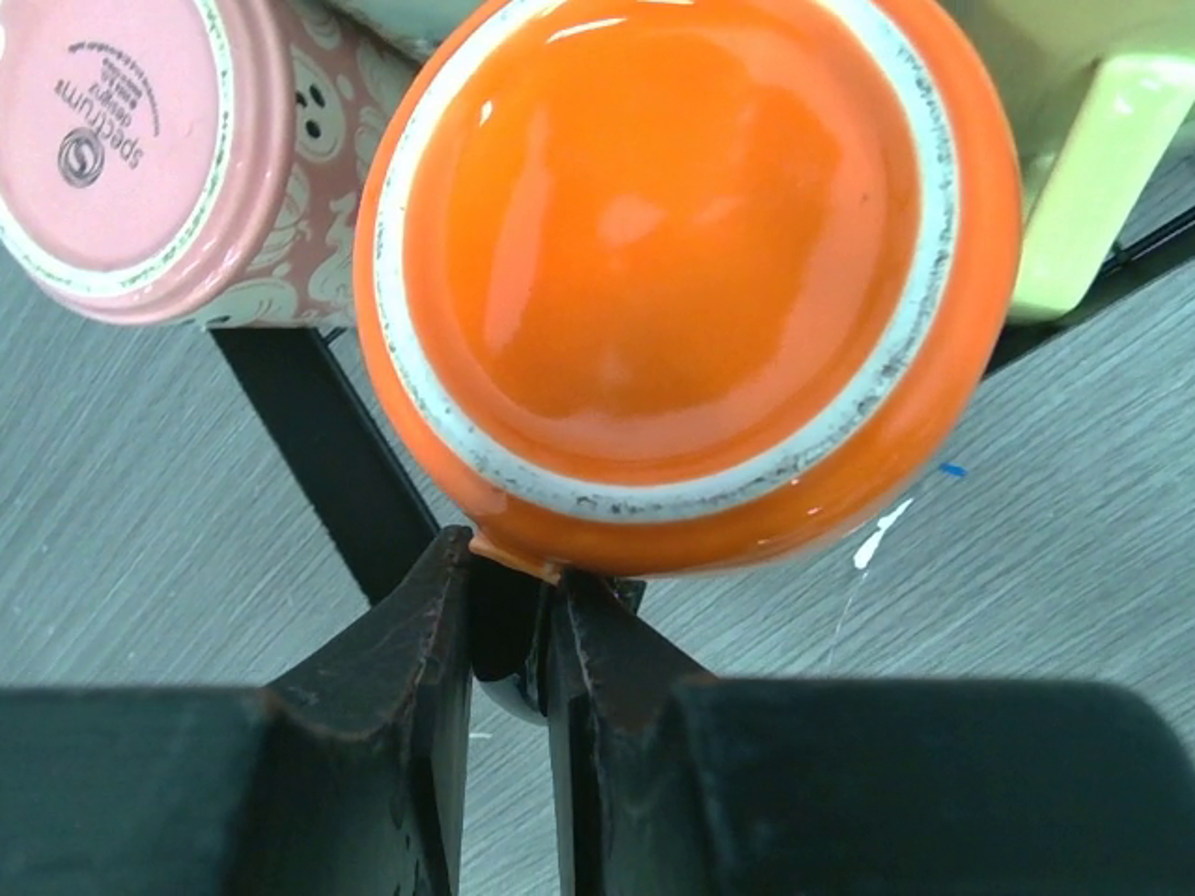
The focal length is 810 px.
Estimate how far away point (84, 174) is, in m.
0.169
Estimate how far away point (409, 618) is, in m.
0.100
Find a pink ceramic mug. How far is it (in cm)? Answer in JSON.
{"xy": [176, 120], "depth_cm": 15.7}
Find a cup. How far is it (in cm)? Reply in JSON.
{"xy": [1132, 75], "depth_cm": 12.6}
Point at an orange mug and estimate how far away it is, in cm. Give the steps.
Pixel: (686, 243)
Endpoints: (355, 288), (1011, 288)
Apparent size = 1011 − 355 = 656 px
True size ≈ 9.1 cm
Depth = focal length × true size / apparent size = 810 × 9.1 / 656 = 11.2 cm
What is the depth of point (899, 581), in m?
0.251
